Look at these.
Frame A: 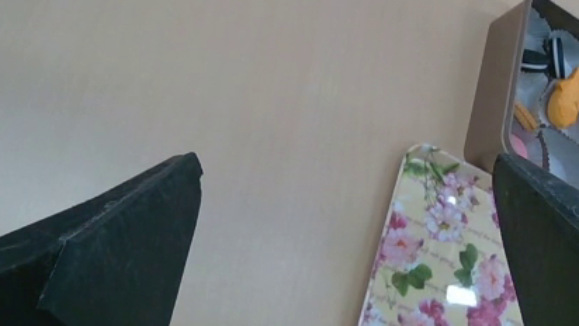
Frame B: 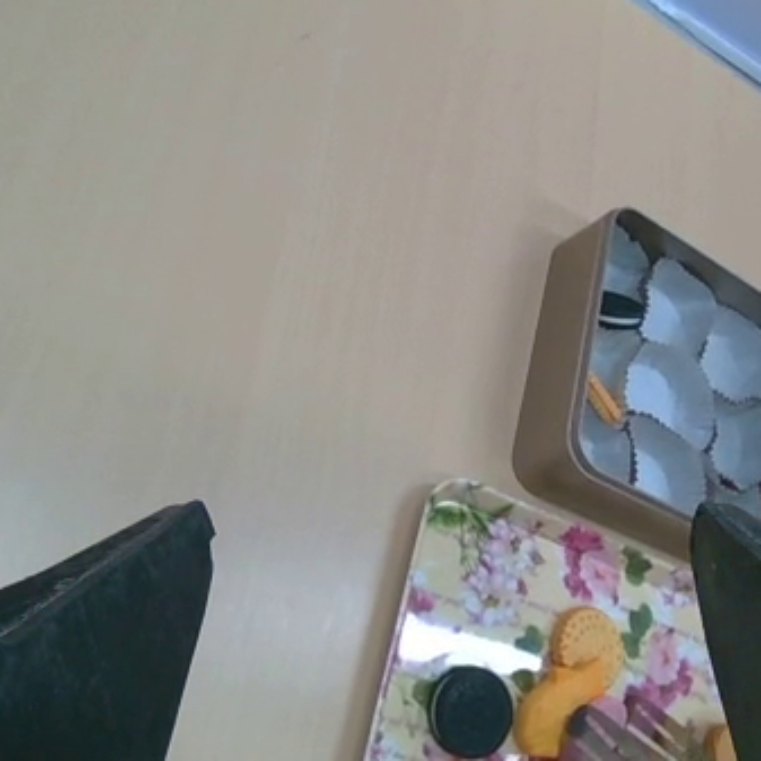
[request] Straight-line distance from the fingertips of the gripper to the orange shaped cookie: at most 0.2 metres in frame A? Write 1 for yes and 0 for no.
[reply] 0
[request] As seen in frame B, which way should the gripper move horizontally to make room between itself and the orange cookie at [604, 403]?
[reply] left
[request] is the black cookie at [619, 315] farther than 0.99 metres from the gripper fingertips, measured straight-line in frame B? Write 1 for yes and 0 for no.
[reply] 0
